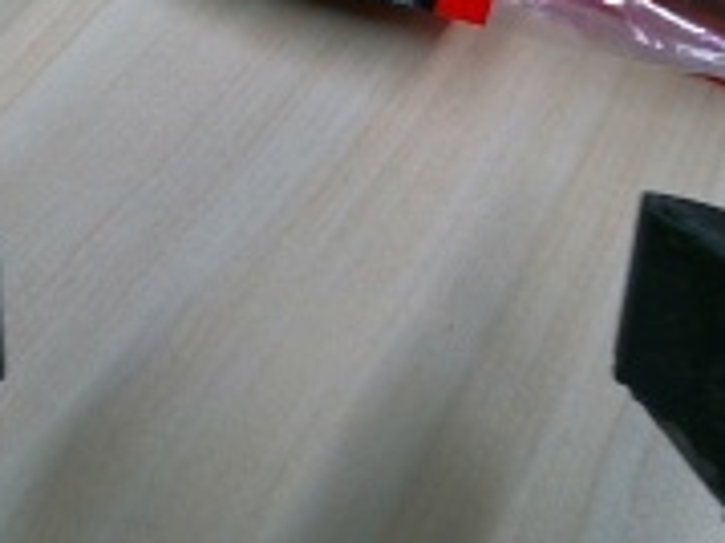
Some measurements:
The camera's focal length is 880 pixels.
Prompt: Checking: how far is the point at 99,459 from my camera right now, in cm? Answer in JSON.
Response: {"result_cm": 12.0}

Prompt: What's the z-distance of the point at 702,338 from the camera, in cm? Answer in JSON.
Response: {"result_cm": 8.9}

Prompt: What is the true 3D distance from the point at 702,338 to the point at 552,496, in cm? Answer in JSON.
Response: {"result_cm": 4.8}

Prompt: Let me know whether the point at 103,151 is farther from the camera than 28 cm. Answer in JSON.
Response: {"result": false}

